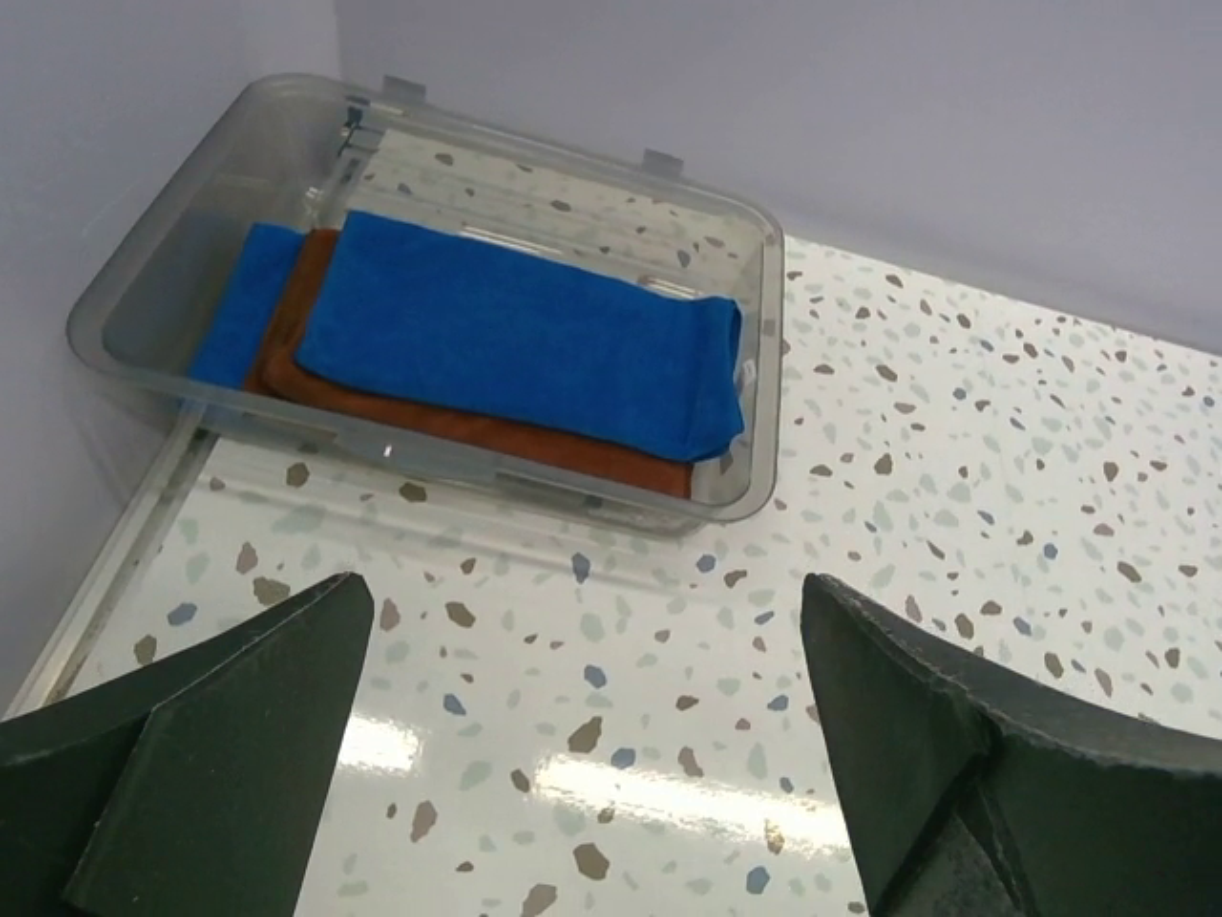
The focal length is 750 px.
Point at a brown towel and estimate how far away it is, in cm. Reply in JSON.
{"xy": [277, 377], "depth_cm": 46.2}
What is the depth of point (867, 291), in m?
0.715
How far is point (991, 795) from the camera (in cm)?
7.4
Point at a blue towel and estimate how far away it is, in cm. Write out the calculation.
Location: (426, 316)
Endpoints: (321, 291), (733, 389)
Apparent span = √((733 − 321)² + (389 − 291)²) = 423 px
Physical span ≈ 28.5 cm
Distance from the camera = focal length × physical span / apparent span = 750 × 28.5 / 423 = 50.5 cm
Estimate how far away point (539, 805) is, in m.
0.416
